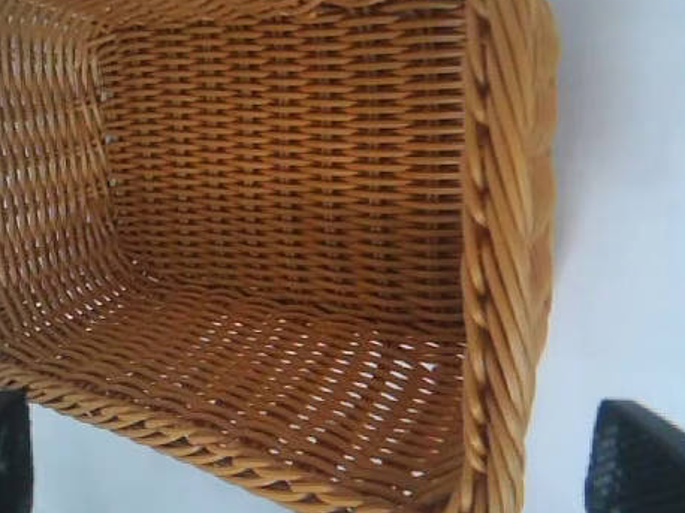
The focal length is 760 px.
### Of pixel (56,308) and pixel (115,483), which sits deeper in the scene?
pixel (115,483)

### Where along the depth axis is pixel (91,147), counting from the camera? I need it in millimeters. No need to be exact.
373 millimeters

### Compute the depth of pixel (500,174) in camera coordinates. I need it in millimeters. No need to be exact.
167 millimeters

